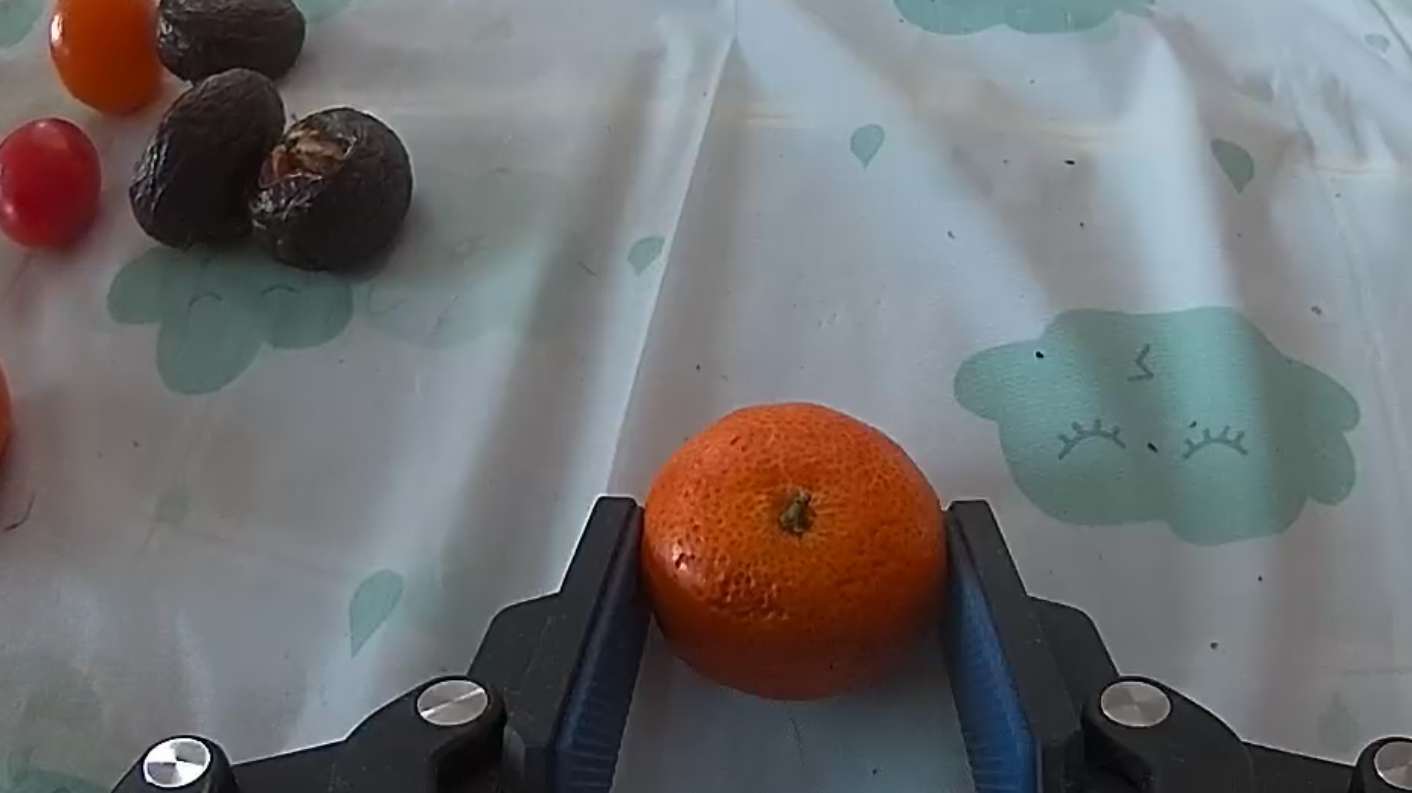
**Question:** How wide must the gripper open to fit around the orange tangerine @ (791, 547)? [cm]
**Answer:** 3.5 centimeters

